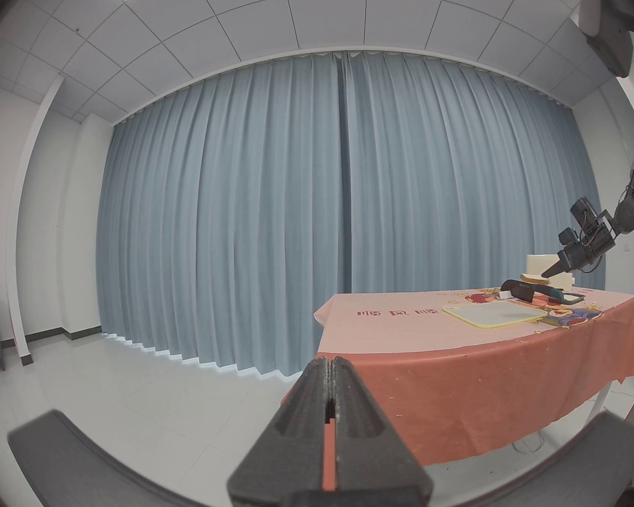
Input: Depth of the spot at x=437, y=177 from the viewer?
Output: 125.3 centimetres, roughly.
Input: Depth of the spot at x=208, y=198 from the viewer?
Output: 147.0 centimetres, roughly.
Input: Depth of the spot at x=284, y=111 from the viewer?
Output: 143.1 centimetres, roughly.
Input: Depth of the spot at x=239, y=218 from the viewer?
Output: 143.7 centimetres, roughly.
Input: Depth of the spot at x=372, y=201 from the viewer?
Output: 131.7 centimetres, roughly.
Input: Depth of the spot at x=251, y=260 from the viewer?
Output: 140.3 centimetres, roughly.
